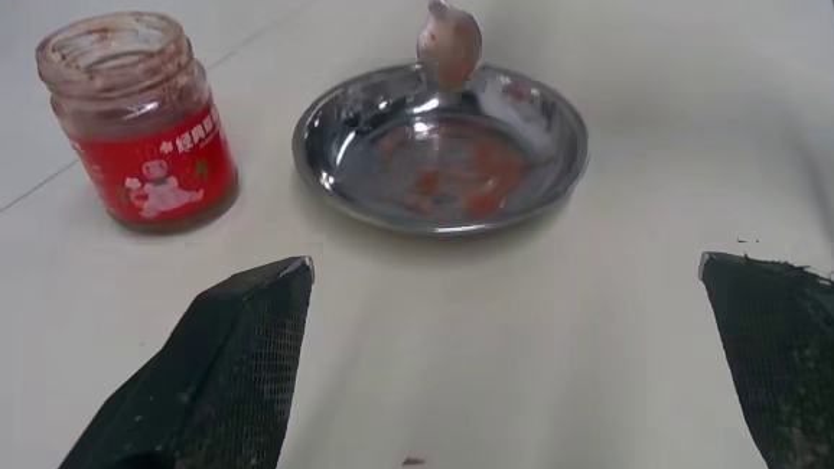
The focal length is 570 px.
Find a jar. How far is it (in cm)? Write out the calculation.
Location: (142, 119)
Edge pixels: (99, 16), (183, 227)
Span in the image = √((183 − 99)² + (227 − 16)²) = 227 px
Actual span ≈ 9.2 cm
Distance = focal length × actual span ÷ span in the image = 570 × 9.2 ÷ 227 = 23.1 cm
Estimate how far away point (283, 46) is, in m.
0.392
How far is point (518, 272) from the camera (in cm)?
24.3
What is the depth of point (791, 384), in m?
0.075
